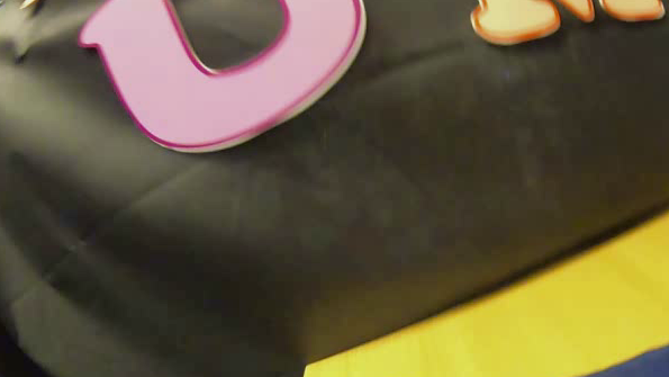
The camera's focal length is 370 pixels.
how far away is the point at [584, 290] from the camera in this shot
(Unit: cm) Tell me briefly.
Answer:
Roughly 32.8cm.
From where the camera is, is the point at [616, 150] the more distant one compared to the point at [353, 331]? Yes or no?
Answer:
no
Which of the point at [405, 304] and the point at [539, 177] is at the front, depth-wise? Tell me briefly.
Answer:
The point at [539, 177], it seems.
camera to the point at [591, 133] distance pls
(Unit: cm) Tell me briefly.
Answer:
36.0cm from the camera.
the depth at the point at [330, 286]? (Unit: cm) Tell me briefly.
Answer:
It's roughly 43.5cm from the lens.
